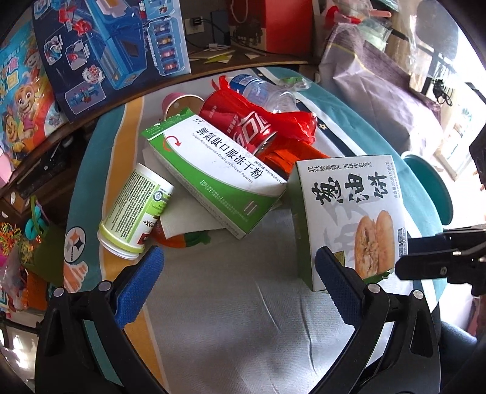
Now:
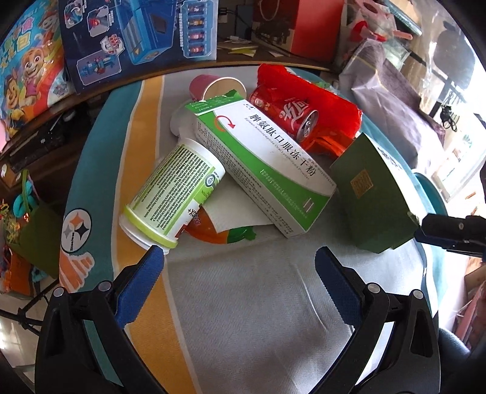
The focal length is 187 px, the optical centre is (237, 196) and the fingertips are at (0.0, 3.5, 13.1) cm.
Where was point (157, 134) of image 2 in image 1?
[134, 156]
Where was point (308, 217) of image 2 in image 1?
[250, 219]
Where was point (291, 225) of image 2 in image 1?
[235, 229]
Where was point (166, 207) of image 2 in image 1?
[125, 220]
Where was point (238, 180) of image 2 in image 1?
[190, 191]
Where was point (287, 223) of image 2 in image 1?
[231, 227]
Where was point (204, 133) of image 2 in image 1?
[156, 154]
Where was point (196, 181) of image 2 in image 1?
[145, 198]
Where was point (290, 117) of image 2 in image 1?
[239, 124]
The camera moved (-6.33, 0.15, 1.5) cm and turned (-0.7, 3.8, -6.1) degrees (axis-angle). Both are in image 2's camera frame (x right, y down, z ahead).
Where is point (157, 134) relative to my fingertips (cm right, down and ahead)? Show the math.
Match in image 1: (134, 156)
Lens distortion: too large to triangulate
Depth ≈ 24.7 cm
Right of the camera ≈ -11.8 cm
Down from the camera ≈ -9.2 cm
Offset = (right, down, depth) − fingertips = (-11.8, -9.2, 24.7) − (0.0, 3.5, 13.1) = (-11.8, -12.7, 11.6) cm
Between the fingers? no
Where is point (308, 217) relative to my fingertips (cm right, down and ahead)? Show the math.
Match in image 1: (250, 219)
Lens distortion: small
With the camera's turn undone = (250, 219) rotated by (0.7, -3.8, 6.1) degrees = (235, 217)
Parallax in x = 235 − 308 = -73 px
Pixels from centre = 235 − 237 = -2 px
Depth = (focal length × move right − pixels from centre × move ahead) / parallax = (187 × (-6.33) − (-2) × 1.5) / (-73) = (-1183.71 − (-3)) / (-73) = -1180.71 / (-73) = 16.2 cm
Right of the camera ≈ 6.5 cm
Down from the camera ≈ 1.9 cm
Offset = (right, down, depth) − fingertips = (6.5, 1.9, 16.2) − (0.0, 3.5, 13.1) = (6.5, -1.6, 3.1) cm
Between the fingers? no
